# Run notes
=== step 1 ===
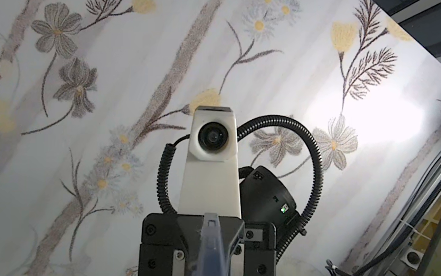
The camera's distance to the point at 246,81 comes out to 30.0 in.
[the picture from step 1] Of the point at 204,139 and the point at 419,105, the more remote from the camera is the point at 419,105.
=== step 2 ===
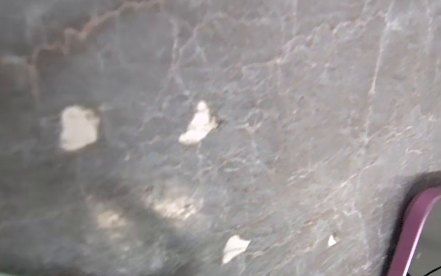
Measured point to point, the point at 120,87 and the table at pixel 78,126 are 0.5 in apart.
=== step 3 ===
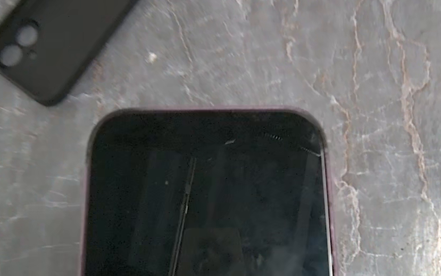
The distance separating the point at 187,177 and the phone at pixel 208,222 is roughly 0.5 in.
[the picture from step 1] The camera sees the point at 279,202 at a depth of 13.3 in.
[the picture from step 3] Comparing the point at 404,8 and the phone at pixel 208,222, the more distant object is the point at 404,8.
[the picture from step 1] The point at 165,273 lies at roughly 10.0 in from the camera.
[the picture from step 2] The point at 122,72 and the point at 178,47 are 0.6 in apart.
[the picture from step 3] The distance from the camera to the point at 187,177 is 3.8 in.
